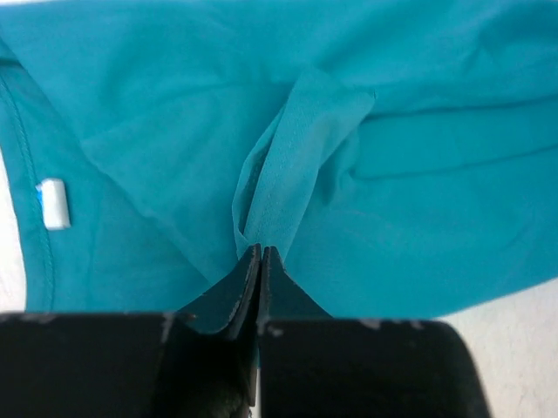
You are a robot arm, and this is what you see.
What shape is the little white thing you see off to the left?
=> It is roughly rectangular, a bit taller than it is wide.
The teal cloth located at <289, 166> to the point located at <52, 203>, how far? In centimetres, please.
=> 13 cm
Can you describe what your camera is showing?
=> A dark gripper is pinching up a fold of teal cloth spread over a pale surface, with a small white object lying on the cloth at the left.
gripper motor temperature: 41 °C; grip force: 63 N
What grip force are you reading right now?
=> 63 N
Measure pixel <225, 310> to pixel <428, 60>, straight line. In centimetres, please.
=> 23 cm
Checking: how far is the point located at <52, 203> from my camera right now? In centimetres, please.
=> 19 cm
